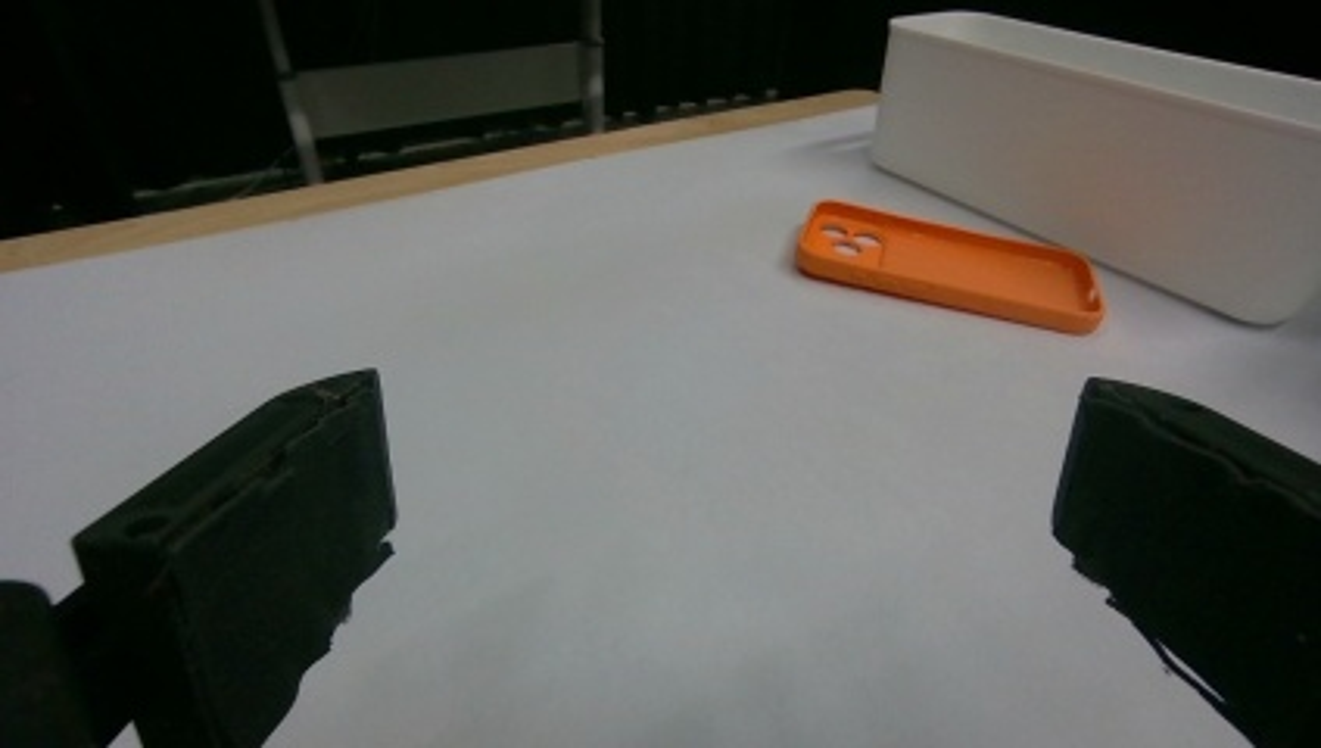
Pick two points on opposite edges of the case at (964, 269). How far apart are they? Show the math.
Physical span ~ 15.7 cm
Opposite edges: (797, 234), (1105, 300)
Span in the image = sqrt((1105 - 797)**2 + (300 - 234)**2) = 315 px
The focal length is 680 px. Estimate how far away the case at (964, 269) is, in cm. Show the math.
Depth = focal length * physical span / span in the image = 680 * 15.7 / 315 = 33.9 cm
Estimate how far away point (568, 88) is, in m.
1.881
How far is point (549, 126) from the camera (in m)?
2.289
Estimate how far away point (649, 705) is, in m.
0.176
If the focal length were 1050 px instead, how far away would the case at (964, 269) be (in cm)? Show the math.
Depth = focal length * physical span / span in the image = 1050 * 15.7 / 315 = 52.3 cm
